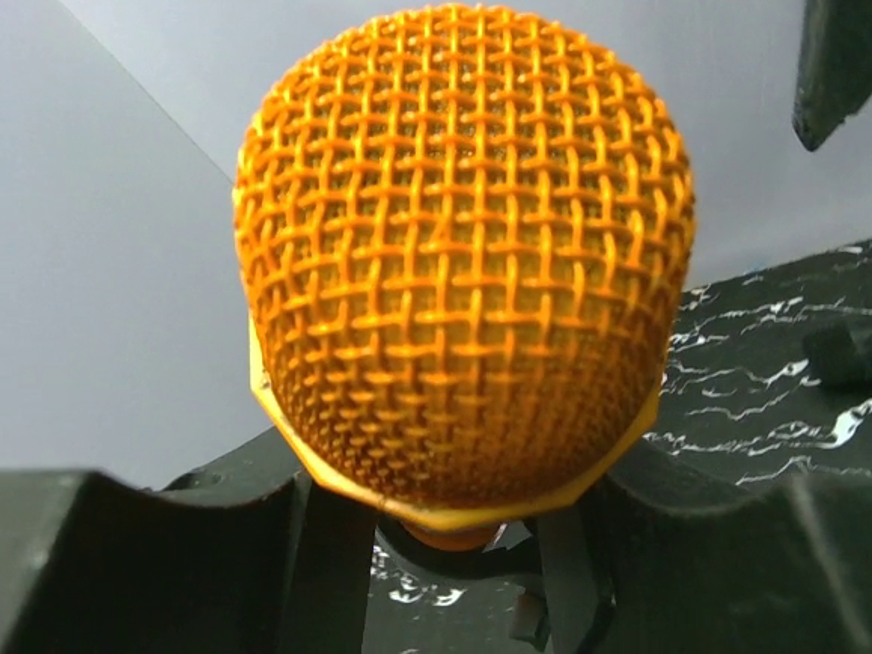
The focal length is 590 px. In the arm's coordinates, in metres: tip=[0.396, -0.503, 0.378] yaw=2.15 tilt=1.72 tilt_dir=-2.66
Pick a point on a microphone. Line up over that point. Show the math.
Microphone: at (464, 190)
Going straight down, the gripper lands: below the picture
Error right in the picture ≈ 0.045 m
Error up in the picture ≈ -0.056 m, after correcting for the viewing angle (in raw pixels, the point is above the landing spot)
Picture right, in the arm's axes = (cos(yaw), sin(yaw)) = (cos(2.15), sin(2.15)) = (-0.547, 0.837)
Picture up, in the arm's axes = (-sin(yaw), cos(yaw)) = (-0.837, -0.547)
Move = error right × picture right + error up × picture up = 0.045 × (-0.547, 0.837) + (-0.056) × (-0.837, -0.547) = (0.022, 0.068) m
Goal = tip + move = (0.396, -0.503) + (0.022, 0.068) = (0.418, -0.435) m
Length of the move = √(0.022² + 0.068²) = 0.071 m
Lined up already (within 0.02 m)? 0.071 ≥ 0.02, so no
